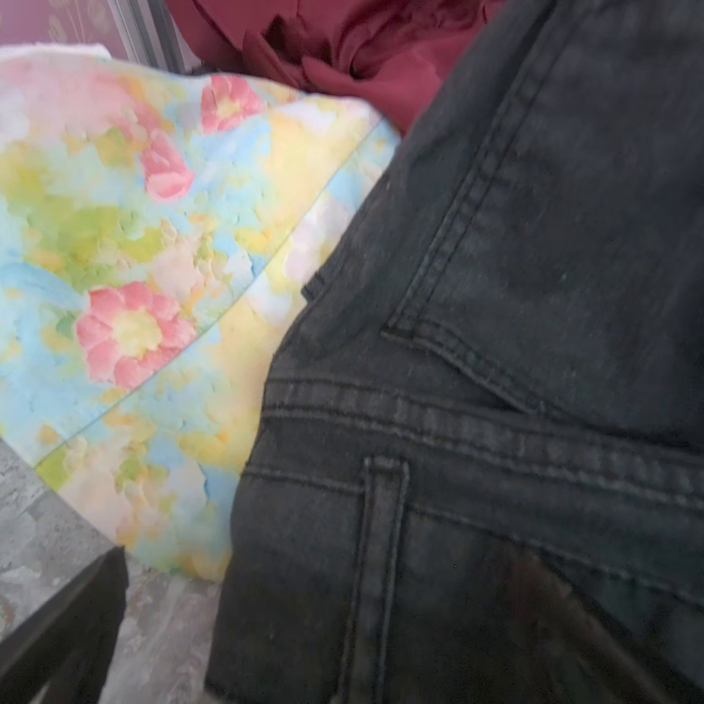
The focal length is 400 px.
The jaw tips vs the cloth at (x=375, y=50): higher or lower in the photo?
In the photo, the jaw tips appear lower than the cloth at (x=375, y=50).
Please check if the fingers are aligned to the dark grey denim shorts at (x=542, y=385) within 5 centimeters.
No.
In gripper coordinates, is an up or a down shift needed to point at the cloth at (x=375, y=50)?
Shift up.
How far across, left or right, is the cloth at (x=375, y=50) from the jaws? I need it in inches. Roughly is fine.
Right by 2 inches.
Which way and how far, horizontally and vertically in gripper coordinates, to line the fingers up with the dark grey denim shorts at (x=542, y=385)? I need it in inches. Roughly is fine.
Right by 3 inches, up by 1 inch.
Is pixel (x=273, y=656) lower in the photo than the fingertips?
Yes.
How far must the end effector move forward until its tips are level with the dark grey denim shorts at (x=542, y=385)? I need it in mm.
41 millimeters.
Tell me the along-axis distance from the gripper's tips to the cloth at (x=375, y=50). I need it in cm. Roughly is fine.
28 centimeters.
